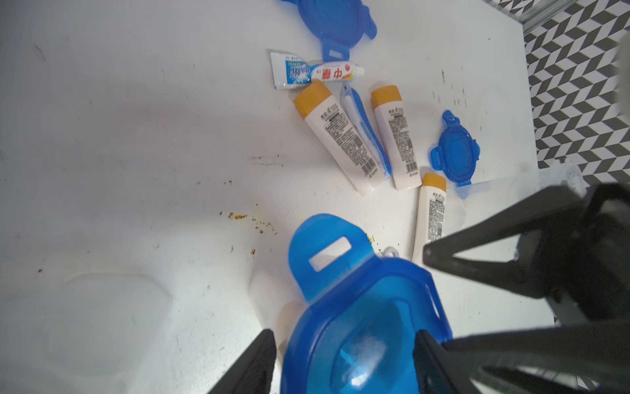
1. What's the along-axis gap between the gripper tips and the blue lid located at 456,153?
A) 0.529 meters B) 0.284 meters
B
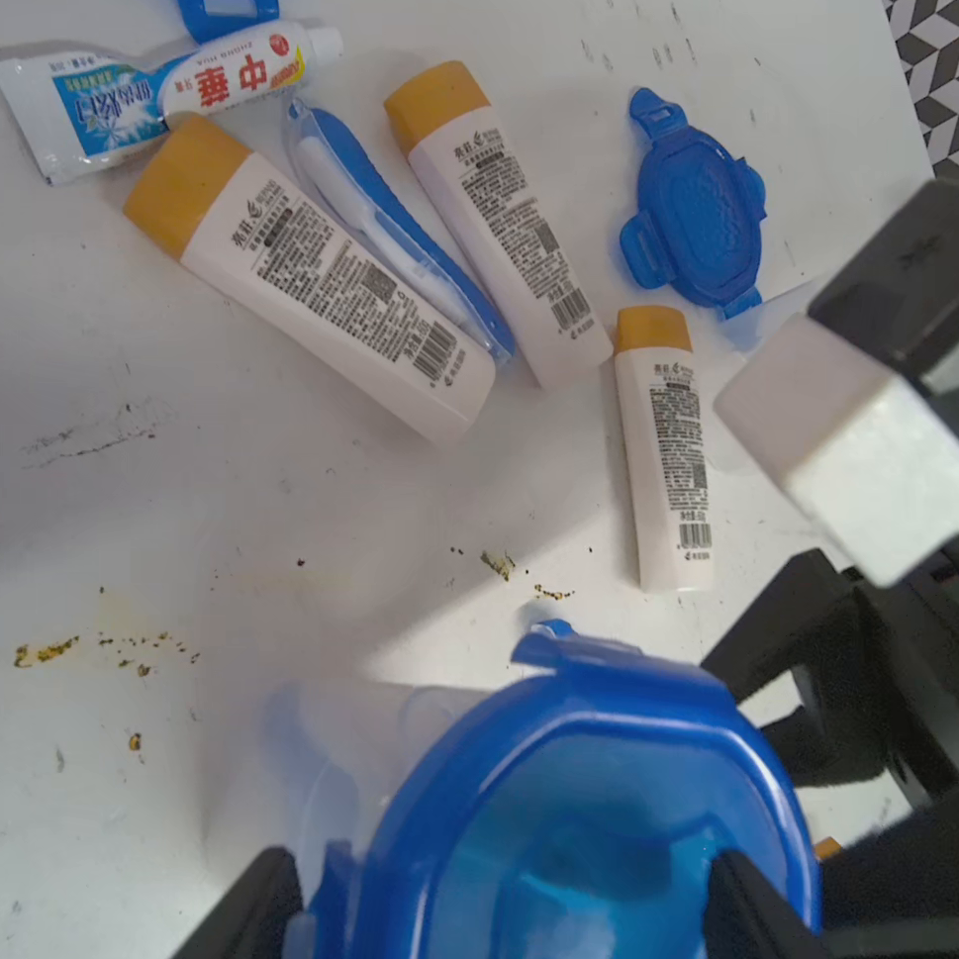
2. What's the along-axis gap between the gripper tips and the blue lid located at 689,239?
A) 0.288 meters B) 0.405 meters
A
